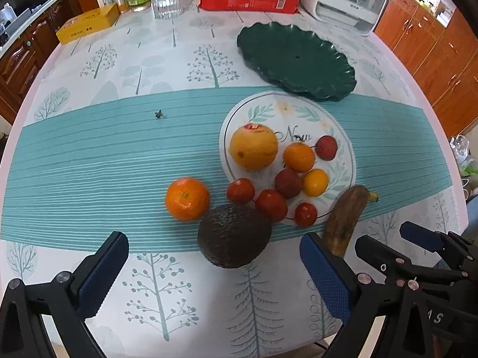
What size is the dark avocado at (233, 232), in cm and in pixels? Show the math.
Real size ≈ 6.1 cm
Edge pixels: (210, 262), (253, 208)
Size in pixels = √((253 - 210)² + (262 - 208)²) = 69 px
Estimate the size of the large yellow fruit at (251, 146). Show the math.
Real size ≈ 5.1 cm
Edge pixels: (230, 143), (277, 151)
Size in pixels = √((277 - 230)² + (151 - 143)²) = 48 px
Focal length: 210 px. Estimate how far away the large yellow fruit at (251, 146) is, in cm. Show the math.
Depth = focal length × real size / size in pixels = 210 × 5.1 / 48 = 22.3 cm
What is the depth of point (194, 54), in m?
0.333
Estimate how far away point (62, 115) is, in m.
0.285
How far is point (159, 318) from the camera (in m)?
0.181
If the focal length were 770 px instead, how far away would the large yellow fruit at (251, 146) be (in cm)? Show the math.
Depth = focal length × real size / size in pixels = 770 × 5.1 / 48 = 81.8 cm
